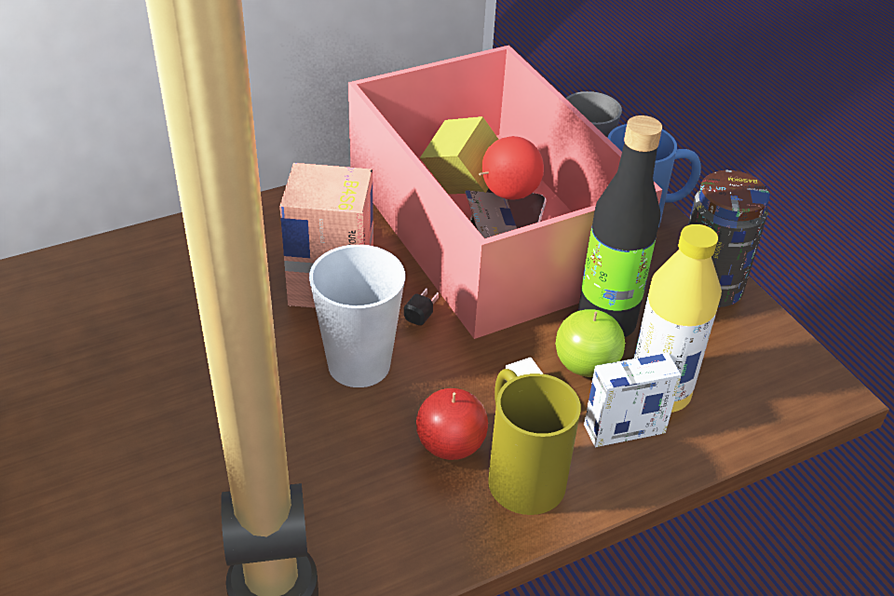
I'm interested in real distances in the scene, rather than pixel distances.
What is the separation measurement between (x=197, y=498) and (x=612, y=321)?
40.2 centimetres

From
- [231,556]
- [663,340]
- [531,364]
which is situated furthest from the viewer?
[531,364]

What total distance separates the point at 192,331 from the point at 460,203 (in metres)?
0.34

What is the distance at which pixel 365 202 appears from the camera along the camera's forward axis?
100.3 centimetres

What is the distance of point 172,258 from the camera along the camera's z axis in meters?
1.12

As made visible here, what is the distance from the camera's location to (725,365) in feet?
3.42

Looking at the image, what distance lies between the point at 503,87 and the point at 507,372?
475 millimetres

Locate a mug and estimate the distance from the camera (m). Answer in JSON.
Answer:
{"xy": [530, 456], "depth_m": 0.852}

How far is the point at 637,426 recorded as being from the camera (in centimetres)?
95.5

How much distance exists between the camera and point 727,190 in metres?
1.03

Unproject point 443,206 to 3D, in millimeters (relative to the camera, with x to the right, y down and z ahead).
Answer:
(-3, -87, 1026)

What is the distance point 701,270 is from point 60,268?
0.64 m

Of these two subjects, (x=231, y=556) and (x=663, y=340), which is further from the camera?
(x=663, y=340)

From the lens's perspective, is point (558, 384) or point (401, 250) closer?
point (558, 384)

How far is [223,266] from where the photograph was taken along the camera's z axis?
54.8cm

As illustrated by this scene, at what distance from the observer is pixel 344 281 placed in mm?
993

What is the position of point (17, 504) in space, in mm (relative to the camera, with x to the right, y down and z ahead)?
(-355, 170, 891)

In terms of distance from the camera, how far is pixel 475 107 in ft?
4.15

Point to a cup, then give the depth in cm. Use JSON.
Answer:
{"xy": [358, 327], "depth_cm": 93.5}
